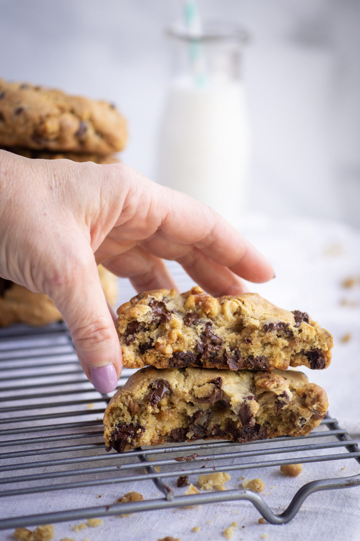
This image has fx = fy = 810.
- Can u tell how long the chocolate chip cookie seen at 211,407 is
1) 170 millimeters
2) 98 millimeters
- 2
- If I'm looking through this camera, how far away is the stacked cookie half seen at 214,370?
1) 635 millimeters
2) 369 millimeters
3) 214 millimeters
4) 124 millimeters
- 2
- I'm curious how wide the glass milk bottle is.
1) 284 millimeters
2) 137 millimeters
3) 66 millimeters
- 3
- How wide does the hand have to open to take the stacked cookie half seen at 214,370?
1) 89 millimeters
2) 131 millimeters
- 1
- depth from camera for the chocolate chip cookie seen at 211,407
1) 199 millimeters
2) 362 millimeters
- 2
